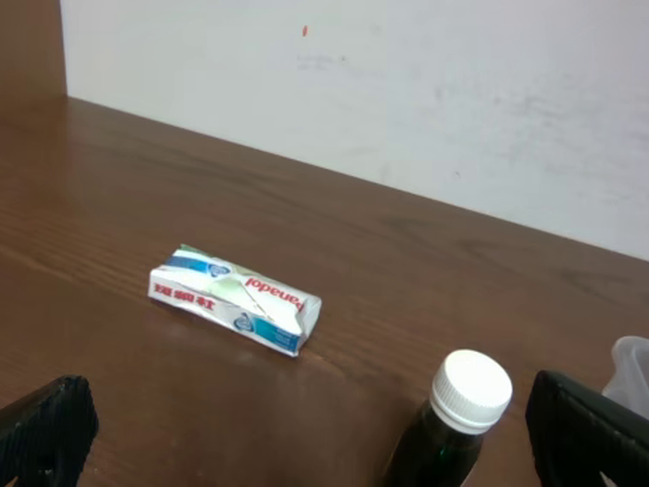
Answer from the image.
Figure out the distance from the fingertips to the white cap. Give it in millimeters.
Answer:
115 mm
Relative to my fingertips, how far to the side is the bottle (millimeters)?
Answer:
right by 59 mm
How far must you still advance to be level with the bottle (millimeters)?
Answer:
62 mm
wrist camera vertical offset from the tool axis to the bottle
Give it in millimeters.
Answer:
down by 91 mm
